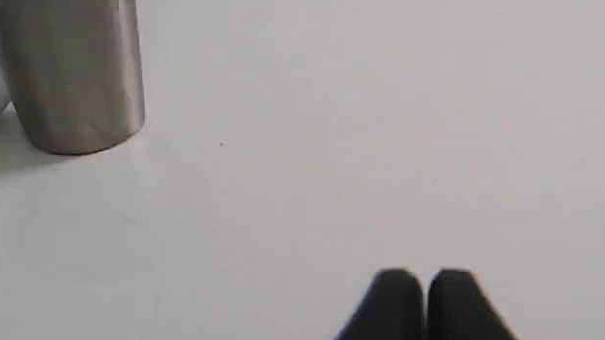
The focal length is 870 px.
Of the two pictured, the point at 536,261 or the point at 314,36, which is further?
the point at 314,36

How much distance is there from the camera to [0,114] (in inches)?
20.30

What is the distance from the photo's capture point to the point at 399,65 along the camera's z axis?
0.55 meters

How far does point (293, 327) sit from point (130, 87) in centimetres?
17.8

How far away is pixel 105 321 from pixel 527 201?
206 mm

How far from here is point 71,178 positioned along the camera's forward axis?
0.46 m

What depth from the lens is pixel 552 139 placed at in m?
0.48

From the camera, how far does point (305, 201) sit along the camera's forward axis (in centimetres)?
43.8

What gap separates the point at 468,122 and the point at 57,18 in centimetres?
22.4

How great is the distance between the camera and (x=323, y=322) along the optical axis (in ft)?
1.21

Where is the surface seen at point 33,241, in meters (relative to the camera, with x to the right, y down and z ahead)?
(-0.122, 0.032, 0.422)

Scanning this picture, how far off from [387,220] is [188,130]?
0.444 feet

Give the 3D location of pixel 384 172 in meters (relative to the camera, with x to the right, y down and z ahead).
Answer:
(0.043, 0.002, 0.456)

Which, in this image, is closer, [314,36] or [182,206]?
[182,206]

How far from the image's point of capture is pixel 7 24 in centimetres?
43.3

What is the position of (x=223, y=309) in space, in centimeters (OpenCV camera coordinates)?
(-3.3, 5.9, 37.8)

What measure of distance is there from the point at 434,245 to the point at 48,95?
208mm

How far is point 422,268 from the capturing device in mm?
394

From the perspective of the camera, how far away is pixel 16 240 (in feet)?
1.39

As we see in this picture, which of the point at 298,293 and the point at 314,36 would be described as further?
the point at 314,36

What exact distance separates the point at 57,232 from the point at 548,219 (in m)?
0.23
